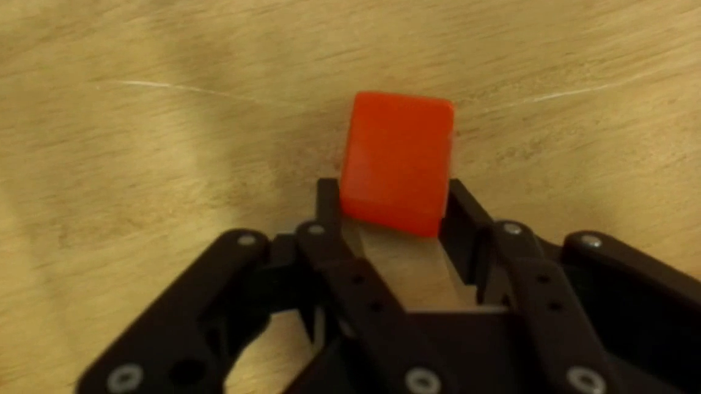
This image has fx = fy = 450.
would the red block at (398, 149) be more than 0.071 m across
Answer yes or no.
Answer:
no
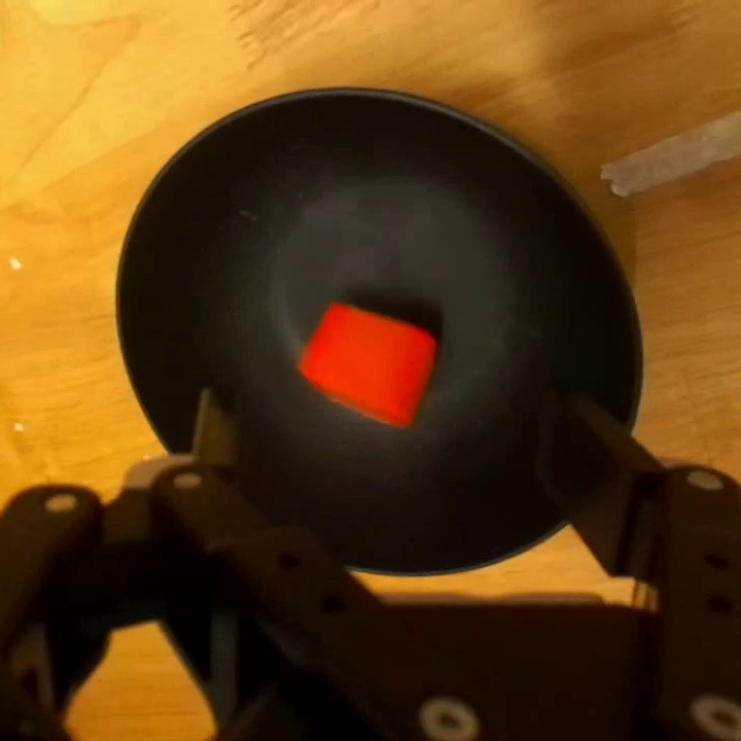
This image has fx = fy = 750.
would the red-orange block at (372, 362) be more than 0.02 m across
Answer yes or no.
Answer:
yes
